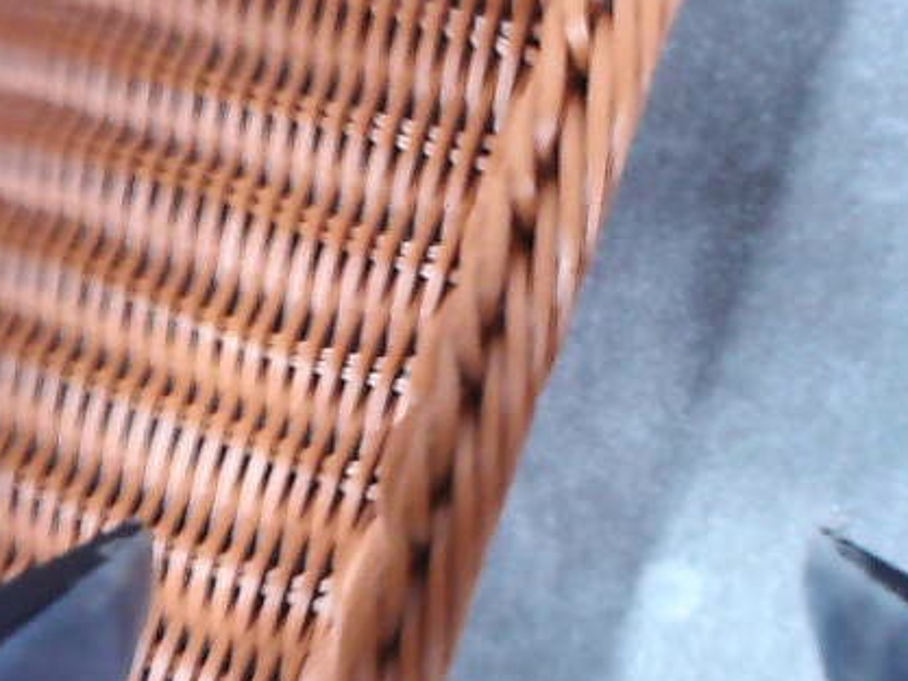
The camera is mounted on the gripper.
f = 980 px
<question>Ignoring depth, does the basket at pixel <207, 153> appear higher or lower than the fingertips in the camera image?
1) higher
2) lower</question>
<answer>1</answer>
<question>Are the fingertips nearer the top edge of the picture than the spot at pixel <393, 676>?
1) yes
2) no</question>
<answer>1</answer>
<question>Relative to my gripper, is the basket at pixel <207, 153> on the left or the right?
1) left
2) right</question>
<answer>1</answer>
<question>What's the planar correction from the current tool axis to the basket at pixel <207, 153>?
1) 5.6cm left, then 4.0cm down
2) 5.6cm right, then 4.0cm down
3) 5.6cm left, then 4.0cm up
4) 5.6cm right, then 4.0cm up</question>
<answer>3</answer>
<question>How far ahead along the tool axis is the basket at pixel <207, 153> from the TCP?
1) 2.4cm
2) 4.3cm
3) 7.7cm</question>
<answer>3</answer>
